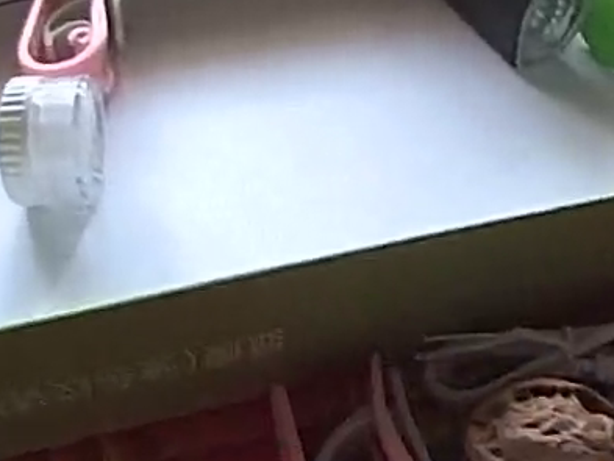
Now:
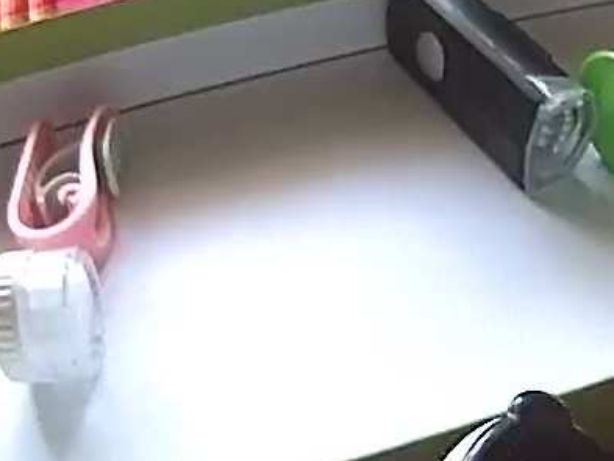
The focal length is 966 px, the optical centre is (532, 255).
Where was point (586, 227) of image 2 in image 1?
[571, 104]
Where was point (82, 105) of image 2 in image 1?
out of view
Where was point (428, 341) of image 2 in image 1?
[421, 189]
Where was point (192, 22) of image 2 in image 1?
out of view
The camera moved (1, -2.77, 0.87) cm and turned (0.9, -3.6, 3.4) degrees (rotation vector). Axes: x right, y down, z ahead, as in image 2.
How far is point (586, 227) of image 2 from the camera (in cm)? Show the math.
Match in image 1: (571, 104)
Lens distortion: small
Without the rotation = (571, 104) rotated by (-0.9, 3.6, -3.4) degrees = (623, 115)
Disparity in y = 115 - 227 = -112 px
Pixels from centre = 115 - 255 = -140 px
Depth = (focal length * move down - pixels from centre * move ahead) / disparity = (966 * (-2.77) - (-140) * 0.87) / (-112) = (-2675.82 - (-121.8)) / (-112) = -2554.02 / (-112) = 22.8 cm
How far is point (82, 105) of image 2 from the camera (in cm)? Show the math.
Match in image 1: out of view, so can't triangulate
Depth by eye ≈ 23.4 cm
